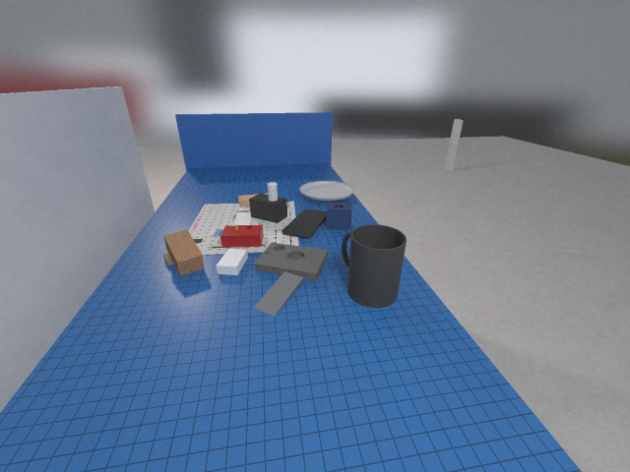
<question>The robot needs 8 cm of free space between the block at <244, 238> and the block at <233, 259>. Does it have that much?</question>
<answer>no</answer>
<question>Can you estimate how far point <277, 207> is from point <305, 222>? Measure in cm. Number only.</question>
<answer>8</answer>
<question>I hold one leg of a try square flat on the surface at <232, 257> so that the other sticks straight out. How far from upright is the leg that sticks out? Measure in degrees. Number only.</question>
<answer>0</answer>
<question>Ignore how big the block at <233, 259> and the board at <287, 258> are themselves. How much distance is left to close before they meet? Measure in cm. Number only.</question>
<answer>3</answer>
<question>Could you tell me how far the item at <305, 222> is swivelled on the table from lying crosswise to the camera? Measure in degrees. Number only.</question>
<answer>70</answer>
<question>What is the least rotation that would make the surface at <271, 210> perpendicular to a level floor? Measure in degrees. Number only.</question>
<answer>0</answer>
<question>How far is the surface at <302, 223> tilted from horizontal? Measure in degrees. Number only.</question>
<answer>0</answer>
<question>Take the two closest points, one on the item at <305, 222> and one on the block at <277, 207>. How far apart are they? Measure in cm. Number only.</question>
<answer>3</answer>
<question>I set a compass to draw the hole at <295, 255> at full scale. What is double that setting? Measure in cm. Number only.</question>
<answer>4</answer>
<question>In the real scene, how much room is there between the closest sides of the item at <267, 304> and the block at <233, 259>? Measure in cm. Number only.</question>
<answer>9</answer>
